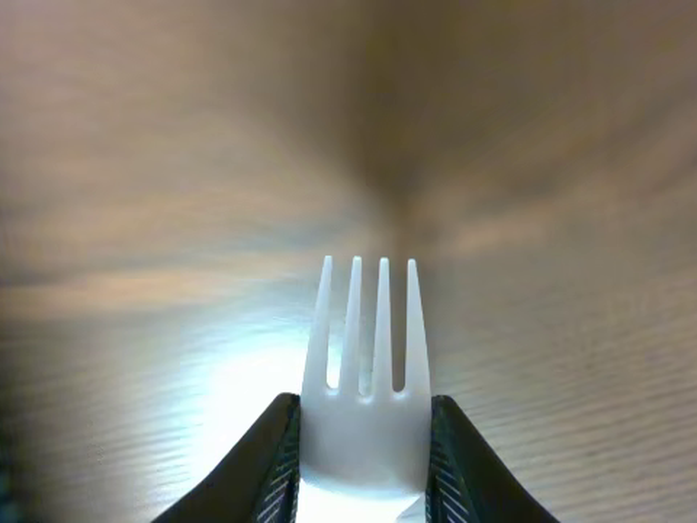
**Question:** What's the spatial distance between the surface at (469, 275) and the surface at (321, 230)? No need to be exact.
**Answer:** 6 centimetres

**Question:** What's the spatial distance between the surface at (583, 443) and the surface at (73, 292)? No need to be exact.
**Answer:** 21 centimetres

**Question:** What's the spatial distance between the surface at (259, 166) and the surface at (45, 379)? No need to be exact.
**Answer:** 13 centimetres

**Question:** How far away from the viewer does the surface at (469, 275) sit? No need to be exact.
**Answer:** 18 centimetres

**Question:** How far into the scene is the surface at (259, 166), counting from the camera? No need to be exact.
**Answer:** 18 centimetres

